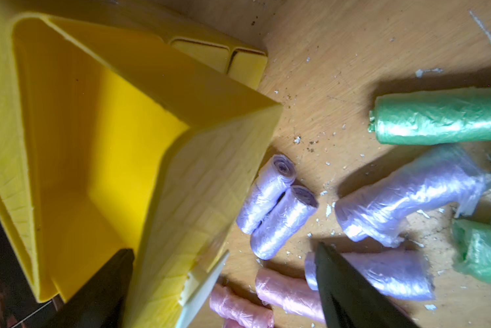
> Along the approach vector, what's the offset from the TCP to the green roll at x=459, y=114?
Estimated 0.082 m.
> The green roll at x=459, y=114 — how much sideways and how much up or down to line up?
0.166 m to the right and 0.030 m up, roughly.
